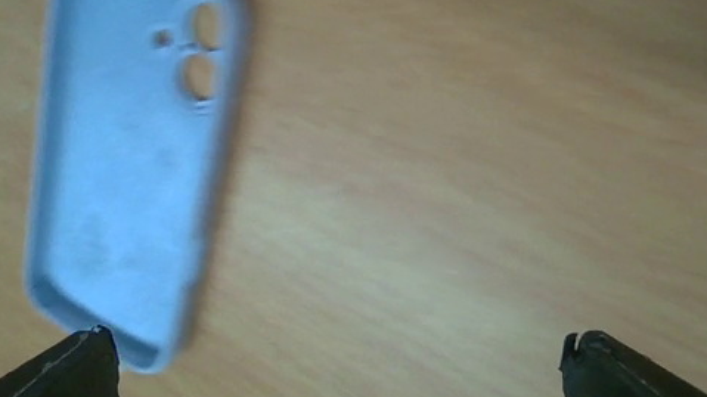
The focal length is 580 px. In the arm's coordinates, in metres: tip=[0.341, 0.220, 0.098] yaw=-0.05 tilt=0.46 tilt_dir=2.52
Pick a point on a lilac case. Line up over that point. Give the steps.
Lilac case: pixel (130, 152)
Going straight down, the gripper lands at: (454, 212)
Gap right in the picture ≈ -0.122 m
Gap up in the picture ≈ 0.009 m
Picture right, in the arm's axes = (cos(yaw), sin(yaw)) = (cos(-0.05), sin(-0.05)) = (0.999, -0.050)
Picture up, in the arm's axes = (-sin(yaw), cos(yaw)) = (0.050, 0.999)
Move = gap right × picture right + gap up × picture up = -0.122 × (0.999, -0.050) + 0.009 × (0.050, 0.999) = (-0.121, 0.015) m
Goal = tip + move = (0.341, 0.220) + (-0.121, 0.015) = (0.220, 0.235) m
Distance to move = √((-0.121)² + 0.015²) = 0.122 m
Lined up to begin with (within 0.02 m)? 0.122 ≥ 0.02, so no
